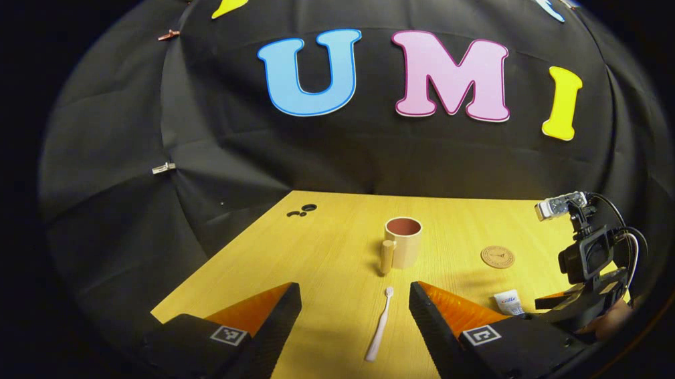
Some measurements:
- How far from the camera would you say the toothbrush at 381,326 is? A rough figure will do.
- ~27 cm
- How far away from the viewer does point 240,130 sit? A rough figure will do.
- ~68 cm
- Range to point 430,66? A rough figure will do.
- ~44 cm
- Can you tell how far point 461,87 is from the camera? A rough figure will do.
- ~44 cm
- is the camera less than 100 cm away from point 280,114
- yes
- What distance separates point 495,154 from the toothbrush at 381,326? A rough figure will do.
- ~61 cm
